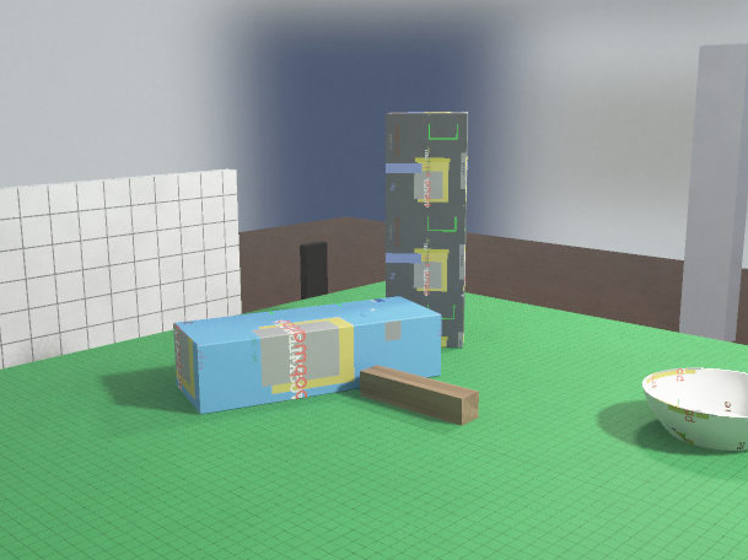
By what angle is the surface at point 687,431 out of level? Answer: approximately 55°
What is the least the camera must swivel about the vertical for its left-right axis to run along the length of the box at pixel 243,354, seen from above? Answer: approximately 26°
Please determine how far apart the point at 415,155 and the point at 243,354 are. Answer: approximately 9.1 in
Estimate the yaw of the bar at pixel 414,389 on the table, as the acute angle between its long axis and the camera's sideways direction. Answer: approximately 41°
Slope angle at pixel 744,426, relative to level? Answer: approximately 67°
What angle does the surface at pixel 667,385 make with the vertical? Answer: approximately 26°
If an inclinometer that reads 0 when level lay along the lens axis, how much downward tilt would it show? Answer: approximately 12°
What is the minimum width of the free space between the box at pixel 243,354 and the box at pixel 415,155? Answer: approximately 0.8 in
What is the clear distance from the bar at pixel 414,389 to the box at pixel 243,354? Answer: approximately 0.2 in
